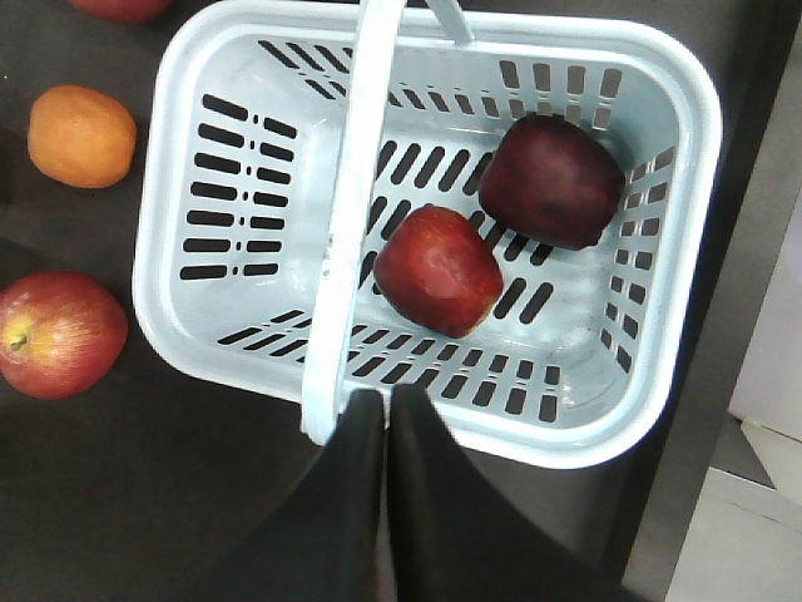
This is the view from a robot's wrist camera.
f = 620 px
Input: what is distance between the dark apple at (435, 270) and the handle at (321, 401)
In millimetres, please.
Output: 227 millimetres
